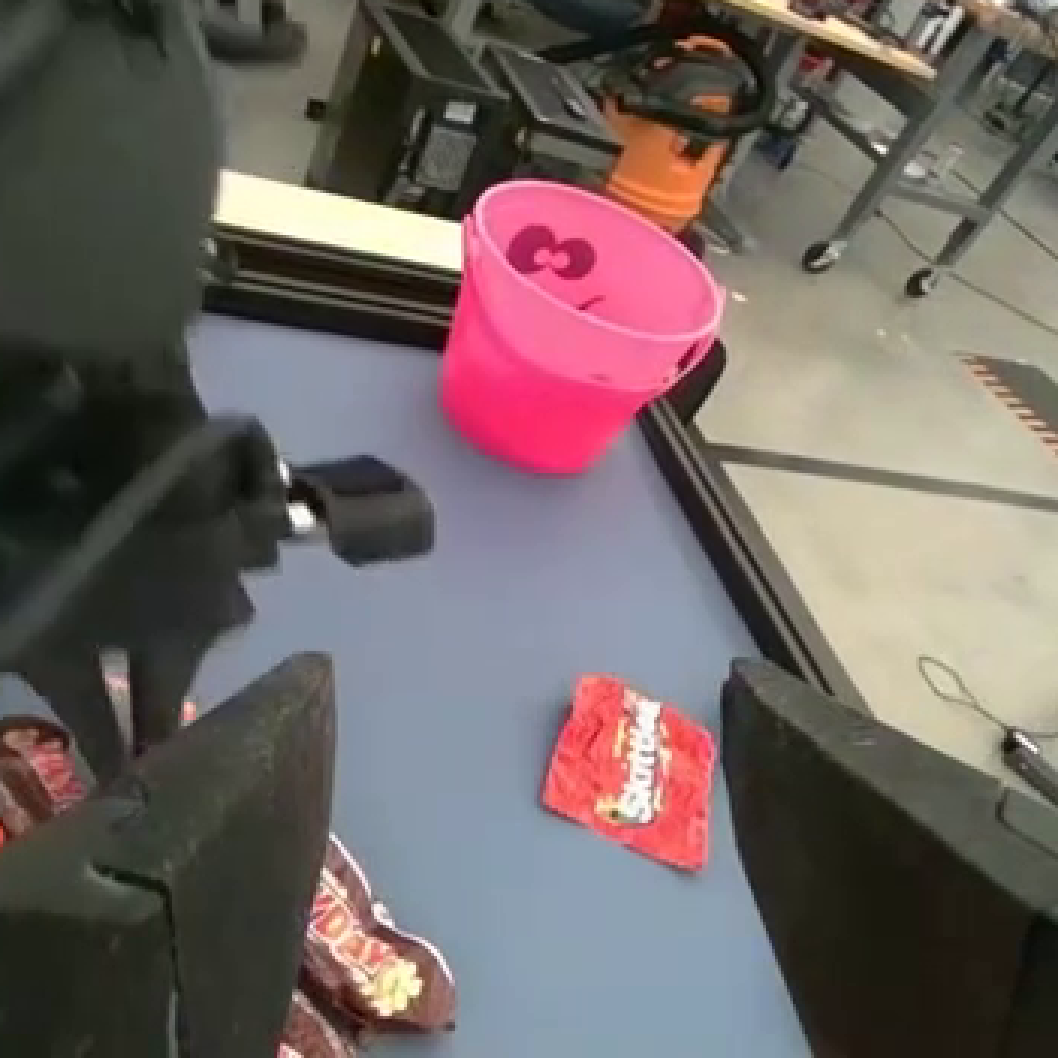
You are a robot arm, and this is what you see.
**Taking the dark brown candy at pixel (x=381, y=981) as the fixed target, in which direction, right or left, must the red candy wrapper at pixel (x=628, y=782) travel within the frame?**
left

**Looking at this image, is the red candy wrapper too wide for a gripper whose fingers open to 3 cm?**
yep

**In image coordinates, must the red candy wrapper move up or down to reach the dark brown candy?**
down

